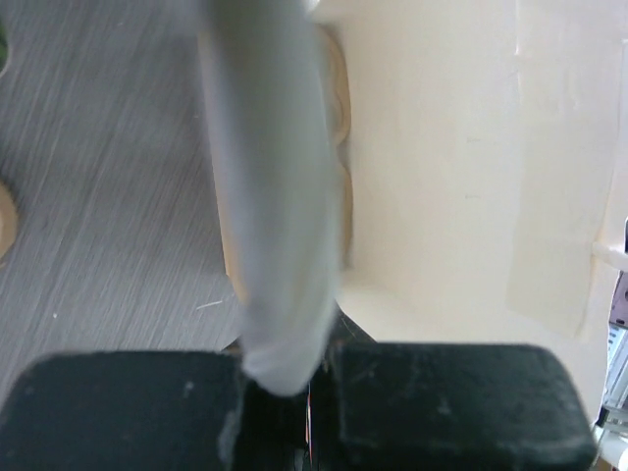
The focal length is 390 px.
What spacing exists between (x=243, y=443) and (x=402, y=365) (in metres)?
0.018

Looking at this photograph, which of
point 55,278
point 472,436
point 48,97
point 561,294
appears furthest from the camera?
point 55,278

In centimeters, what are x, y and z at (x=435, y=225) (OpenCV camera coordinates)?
(7.9, -0.8, 25.3)

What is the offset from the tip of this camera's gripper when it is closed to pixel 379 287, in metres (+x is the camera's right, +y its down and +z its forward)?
(0.055, 0.022, 0.158)

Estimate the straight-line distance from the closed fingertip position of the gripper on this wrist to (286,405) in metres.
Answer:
0.098

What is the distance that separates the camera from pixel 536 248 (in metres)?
0.186

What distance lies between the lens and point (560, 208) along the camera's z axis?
0.176 metres

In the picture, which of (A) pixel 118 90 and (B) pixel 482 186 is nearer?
(B) pixel 482 186

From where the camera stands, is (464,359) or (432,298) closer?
(464,359)

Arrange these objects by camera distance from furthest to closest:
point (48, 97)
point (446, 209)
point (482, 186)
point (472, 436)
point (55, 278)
point (55, 278) → point (48, 97) → point (446, 209) → point (482, 186) → point (472, 436)

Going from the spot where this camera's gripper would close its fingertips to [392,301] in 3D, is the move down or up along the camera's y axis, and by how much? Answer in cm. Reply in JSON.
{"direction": "down", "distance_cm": 3.0}

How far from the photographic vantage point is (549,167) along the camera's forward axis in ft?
0.593

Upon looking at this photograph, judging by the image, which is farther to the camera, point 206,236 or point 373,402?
point 206,236

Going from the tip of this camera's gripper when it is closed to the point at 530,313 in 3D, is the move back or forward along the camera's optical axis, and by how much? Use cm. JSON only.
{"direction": "forward", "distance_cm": 3.5}

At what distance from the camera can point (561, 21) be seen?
0.171 m

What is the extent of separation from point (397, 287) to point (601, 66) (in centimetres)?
17.8

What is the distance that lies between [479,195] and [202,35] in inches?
10.03

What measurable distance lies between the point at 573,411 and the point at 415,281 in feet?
0.797

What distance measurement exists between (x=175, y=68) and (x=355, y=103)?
151mm

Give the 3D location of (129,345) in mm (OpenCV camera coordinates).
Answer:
(-166, 97, 342)

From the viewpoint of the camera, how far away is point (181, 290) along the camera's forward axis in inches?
13.76

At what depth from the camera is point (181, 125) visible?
0.324 m

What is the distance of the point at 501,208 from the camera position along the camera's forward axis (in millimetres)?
206

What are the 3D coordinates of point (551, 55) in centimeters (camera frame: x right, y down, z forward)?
(11.0, -8.4, 17.7)

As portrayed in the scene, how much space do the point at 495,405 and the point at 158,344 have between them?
1.201 feet

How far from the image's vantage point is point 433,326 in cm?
24.0

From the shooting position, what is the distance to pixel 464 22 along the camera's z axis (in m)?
0.216
